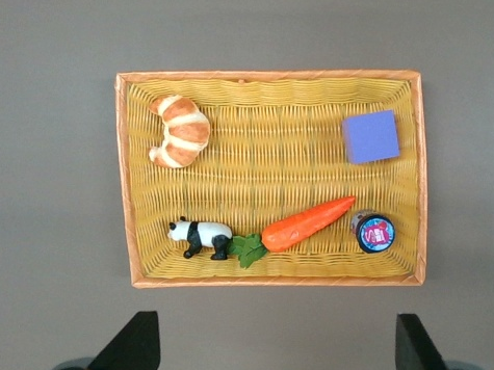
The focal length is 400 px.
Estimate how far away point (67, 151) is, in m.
0.584
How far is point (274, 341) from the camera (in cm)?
60.6
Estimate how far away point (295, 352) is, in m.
0.608
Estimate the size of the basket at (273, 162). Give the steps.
Actual size ≈ 39.8 cm
Edge pixels: (120, 180), (425, 177)
Size in the image = √((425 − 120)² + (180 − 177)²) = 305 px
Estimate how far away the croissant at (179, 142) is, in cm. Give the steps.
Actual size ≈ 9.6 cm
Edge pixels: (179, 168), (180, 96)
Size in the image = √((180 − 179)² + (168 − 96)²) = 72 px
Distance = focal length × actual size ÷ size in the image = 400 × 9.6 ÷ 72 = 53.3 cm
